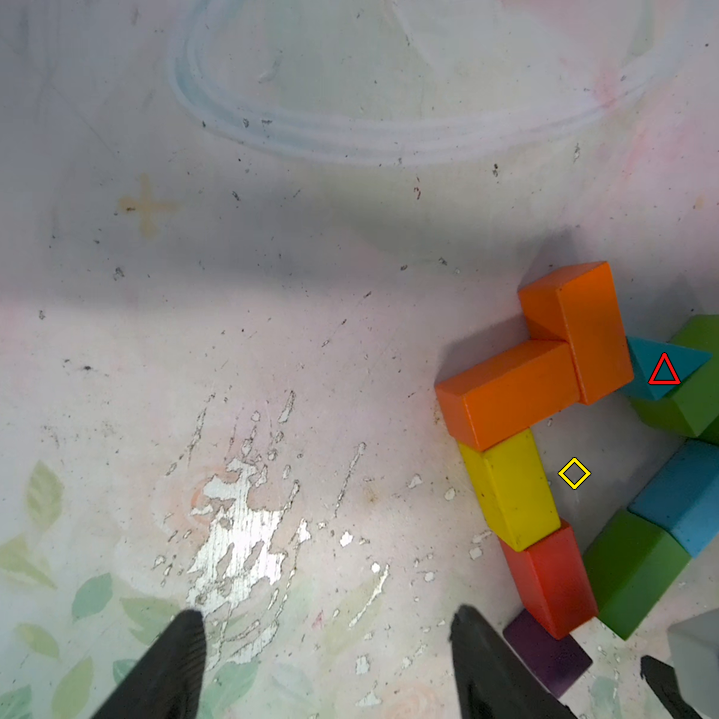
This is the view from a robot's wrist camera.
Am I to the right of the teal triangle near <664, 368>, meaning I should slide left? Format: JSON {"answer": false}
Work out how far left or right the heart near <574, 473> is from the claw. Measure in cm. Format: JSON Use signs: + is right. {"right_cm": 15.0}
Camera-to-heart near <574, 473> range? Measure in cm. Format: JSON {"answer_cm": 24.6}
